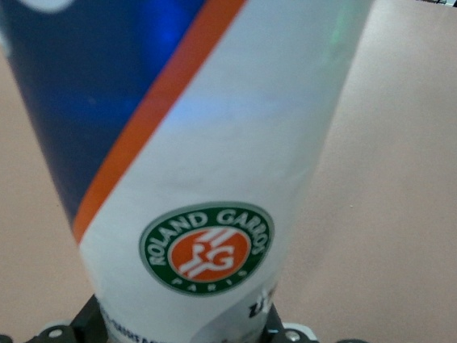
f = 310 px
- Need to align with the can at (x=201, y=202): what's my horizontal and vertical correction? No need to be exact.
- 1 centimetre right and 7 centimetres up, then it's aligned.
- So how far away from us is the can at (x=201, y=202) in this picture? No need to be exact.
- The depth is 6 centimetres.
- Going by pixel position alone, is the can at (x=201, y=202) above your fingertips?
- Yes.
